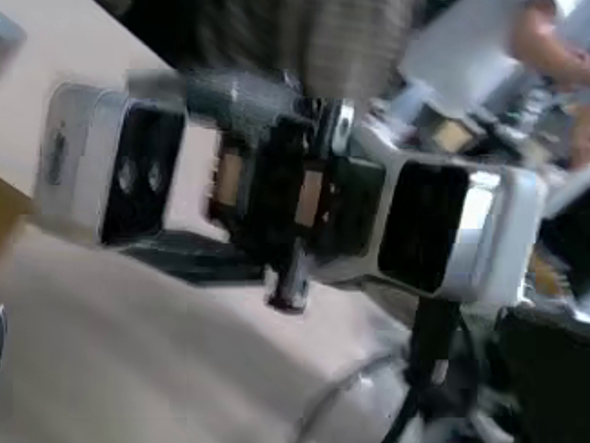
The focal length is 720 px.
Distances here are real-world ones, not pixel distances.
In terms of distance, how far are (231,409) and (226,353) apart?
0.040m

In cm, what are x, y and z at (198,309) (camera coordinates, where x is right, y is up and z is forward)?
(-5.1, -4.7, 38.3)

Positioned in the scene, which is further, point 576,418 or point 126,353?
point 126,353

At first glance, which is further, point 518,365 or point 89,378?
point 89,378

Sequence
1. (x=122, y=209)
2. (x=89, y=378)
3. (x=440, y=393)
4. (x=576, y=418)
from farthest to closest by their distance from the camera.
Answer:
(x=89, y=378) → (x=440, y=393) → (x=122, y=209) → (x=576, y=418)

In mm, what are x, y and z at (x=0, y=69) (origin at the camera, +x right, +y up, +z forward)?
(-166, 87, 397)

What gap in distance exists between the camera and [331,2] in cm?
96.0

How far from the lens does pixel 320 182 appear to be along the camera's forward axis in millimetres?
239

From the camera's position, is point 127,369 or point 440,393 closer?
point 440,393

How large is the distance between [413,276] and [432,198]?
2.4 cm

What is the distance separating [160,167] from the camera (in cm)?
19.8

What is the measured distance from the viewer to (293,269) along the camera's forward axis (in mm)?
249

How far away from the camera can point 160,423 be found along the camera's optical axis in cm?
28.9

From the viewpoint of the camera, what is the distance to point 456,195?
0.711ft

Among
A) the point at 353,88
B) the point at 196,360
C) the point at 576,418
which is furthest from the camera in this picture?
the point at 353,88

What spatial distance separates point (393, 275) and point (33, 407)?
133 millimetres

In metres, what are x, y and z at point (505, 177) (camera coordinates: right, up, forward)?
(0.060, 0.012, 0.220)

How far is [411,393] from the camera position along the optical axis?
0.238 metres

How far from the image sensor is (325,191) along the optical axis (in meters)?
0.240

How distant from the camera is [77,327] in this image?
296mm

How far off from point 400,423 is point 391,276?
5.3 centimetres

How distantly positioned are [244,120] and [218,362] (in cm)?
15.3

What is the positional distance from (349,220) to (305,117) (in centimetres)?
3.8
